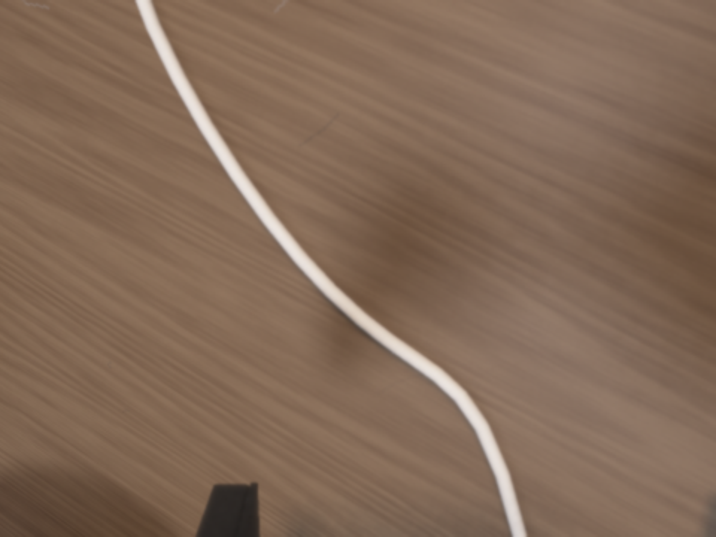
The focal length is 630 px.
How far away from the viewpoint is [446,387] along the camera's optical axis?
154mm

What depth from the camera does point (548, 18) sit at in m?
0.12

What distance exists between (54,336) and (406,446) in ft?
0.41

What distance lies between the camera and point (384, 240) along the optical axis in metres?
0.15

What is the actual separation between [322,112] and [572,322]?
0.07 meters

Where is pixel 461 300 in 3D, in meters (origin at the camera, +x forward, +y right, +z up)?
(0.148, 0.024, -0.007)

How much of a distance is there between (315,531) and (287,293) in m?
0.08

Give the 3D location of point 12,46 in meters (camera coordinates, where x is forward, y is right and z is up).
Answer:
(0.176, -0.097, 0.062)

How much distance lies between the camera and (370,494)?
0.18 meters

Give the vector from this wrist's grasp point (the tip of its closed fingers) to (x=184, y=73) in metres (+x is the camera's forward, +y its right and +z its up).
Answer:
(0.032, -0.071, 0.098)

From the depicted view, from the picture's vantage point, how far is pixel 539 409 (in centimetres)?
15.0

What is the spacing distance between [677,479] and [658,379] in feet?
0.08

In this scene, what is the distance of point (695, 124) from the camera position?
0.387ft

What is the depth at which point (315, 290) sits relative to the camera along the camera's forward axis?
163 mm

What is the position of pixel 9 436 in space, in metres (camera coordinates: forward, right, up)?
(0.242, -0.134, -0.065)

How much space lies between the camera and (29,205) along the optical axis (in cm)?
19.4

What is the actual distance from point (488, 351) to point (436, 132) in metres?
0.05

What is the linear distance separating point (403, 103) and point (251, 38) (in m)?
0.04

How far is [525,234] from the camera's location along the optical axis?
13.7 cm
